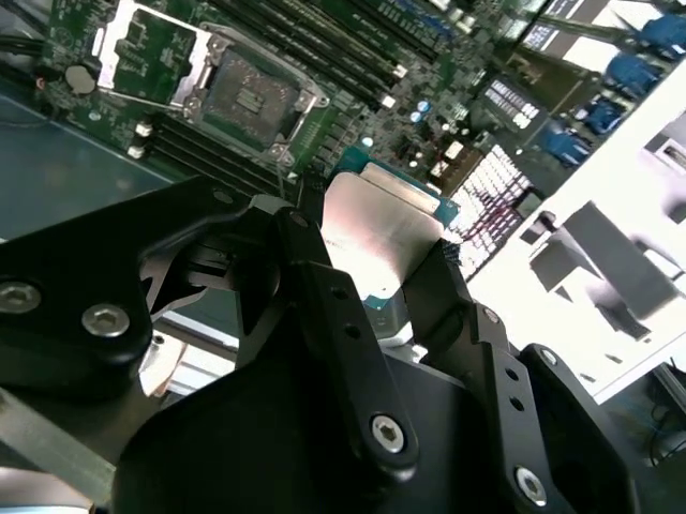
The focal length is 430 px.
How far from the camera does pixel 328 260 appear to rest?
0.099m

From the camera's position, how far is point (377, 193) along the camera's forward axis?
13.5 cm

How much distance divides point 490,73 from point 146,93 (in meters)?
0.256

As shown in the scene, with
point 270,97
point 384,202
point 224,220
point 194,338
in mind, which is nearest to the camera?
point 224,220

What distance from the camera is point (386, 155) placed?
0.344m

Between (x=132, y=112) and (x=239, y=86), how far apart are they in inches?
3.47

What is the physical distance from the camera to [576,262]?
14.81 inches

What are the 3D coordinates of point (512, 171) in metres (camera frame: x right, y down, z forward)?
(0.107, -0.052, 0.264)

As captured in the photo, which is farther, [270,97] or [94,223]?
[270,97]

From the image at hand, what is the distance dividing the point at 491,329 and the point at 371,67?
247 millimetres

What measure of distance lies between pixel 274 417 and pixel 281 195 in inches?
12.04

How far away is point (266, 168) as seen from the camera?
1.150 ft

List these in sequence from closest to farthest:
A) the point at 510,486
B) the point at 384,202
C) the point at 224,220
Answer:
the point at 510,486
the point at 224,220
the point at 384,202

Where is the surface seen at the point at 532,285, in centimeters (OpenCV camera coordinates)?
(19.9, 3.2, 44.1)

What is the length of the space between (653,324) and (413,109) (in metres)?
0.221

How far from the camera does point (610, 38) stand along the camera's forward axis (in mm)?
205

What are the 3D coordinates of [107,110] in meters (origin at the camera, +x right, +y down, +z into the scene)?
(-0.180, -0.112, 0.326)

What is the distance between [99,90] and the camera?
318mm

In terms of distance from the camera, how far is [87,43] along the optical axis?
0.986ft

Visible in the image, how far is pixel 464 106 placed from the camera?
0.322 meters

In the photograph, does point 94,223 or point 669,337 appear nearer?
point 94,223

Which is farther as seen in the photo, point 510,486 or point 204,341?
point 204,341

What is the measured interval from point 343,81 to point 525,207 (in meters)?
0.168
